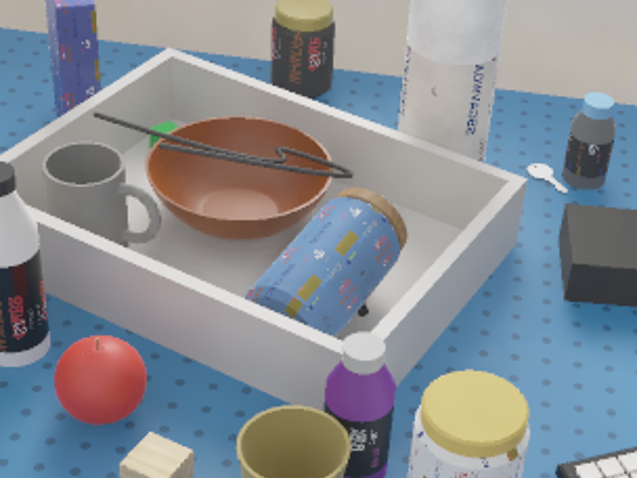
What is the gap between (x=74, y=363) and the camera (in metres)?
0.990

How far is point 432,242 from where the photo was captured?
1.224 m

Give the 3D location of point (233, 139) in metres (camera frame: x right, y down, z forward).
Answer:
(-0.081, -0.096, 1.283)

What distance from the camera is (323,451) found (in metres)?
0.942

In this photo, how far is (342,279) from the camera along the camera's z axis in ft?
3.451

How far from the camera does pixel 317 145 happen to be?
124.8cm

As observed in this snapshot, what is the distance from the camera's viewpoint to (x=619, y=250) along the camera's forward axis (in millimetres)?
1159

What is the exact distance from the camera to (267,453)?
0.945 metres

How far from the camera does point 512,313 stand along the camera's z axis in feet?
3.772

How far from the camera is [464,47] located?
1174 mm
